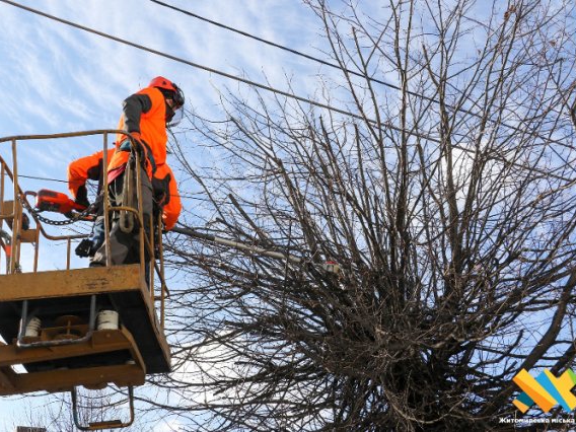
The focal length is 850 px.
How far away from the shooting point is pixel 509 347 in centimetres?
815

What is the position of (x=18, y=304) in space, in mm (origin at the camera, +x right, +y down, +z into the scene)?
(-1721, 567, 5425)

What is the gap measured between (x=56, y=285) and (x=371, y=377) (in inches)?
128

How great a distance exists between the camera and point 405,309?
751 cm

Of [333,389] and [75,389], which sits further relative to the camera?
[333,389]

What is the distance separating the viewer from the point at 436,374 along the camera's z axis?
26.9 ft

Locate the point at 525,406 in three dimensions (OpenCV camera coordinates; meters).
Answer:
(2.12, 1.70, 7.66)

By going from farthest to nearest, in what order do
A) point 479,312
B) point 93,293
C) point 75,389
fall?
point 479,312
point 75,389
point 93,293

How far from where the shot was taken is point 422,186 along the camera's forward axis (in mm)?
8085

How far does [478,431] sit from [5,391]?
4.19 meters

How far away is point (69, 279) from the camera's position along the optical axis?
17.4 ft

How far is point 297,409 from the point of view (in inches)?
322

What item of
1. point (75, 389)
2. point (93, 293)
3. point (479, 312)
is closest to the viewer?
point (93, 293)

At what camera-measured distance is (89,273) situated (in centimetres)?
533

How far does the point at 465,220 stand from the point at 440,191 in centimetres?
39

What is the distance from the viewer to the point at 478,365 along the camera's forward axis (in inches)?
322

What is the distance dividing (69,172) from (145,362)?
62.4 inches

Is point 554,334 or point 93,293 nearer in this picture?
point 93,293

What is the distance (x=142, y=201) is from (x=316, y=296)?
8.38 ft

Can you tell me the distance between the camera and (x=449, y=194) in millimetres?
7897

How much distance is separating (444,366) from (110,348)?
3.66m

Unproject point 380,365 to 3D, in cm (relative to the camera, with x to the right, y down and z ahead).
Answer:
(80, 129, 737)
